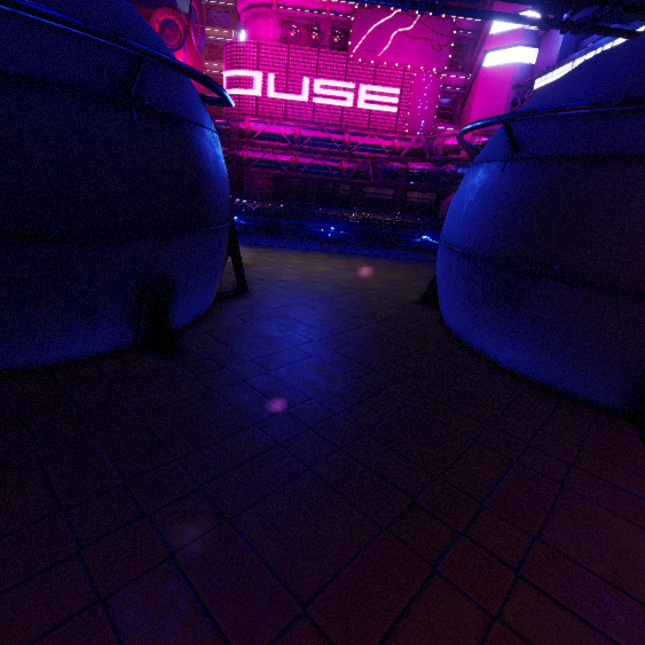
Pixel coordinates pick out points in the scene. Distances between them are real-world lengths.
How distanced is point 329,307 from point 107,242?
4.76 metres

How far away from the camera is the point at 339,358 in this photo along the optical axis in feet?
19.2

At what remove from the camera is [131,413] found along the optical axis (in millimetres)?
4022

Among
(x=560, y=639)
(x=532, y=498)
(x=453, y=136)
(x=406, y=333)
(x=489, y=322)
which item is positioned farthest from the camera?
(x=453, y=136)

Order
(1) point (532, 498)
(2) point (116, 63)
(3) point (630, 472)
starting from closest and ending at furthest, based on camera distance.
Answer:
(1) point (532, 498)
(3) point (630, 472)
(2) point (116, 63)

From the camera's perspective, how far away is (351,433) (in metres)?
4.03

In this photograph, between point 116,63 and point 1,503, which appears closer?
point 1,503

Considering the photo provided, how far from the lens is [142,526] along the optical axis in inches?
108

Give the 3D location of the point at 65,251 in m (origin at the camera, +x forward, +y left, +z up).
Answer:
(4.21, 2.90, 0.80)

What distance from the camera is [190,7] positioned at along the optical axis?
40.7m

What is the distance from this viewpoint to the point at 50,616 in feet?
7.01

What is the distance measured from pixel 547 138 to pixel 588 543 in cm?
517

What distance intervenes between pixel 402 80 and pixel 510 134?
37.9m

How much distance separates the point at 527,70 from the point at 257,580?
42.8m

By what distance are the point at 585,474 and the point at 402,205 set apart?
41.7 metres

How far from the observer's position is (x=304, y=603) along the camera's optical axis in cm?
233

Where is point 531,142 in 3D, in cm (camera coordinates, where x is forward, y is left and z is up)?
(551, -314, 269)

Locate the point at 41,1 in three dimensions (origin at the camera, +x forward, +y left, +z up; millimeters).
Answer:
(4042, 3007, 3437)

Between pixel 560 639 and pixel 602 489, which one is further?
pixel 602 489

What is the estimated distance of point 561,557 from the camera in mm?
2803

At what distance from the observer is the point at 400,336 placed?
7.03 m

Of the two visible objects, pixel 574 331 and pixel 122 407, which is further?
pixel 574 331

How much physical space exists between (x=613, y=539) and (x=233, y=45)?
45271mm
